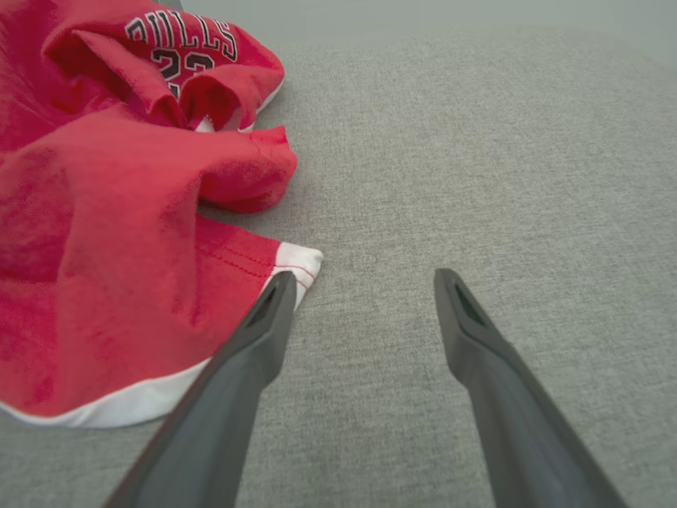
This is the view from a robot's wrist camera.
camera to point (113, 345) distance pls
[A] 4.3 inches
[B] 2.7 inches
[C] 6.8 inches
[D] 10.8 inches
A

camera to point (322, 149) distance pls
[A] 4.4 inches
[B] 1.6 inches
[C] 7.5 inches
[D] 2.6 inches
C

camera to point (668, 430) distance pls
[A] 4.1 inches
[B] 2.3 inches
A

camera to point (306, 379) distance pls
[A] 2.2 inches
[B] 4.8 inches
B

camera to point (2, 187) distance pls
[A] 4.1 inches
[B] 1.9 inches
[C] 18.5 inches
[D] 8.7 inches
A

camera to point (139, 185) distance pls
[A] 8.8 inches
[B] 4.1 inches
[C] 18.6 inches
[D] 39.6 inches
B

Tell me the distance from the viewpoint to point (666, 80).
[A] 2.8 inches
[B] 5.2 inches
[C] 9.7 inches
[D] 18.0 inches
C

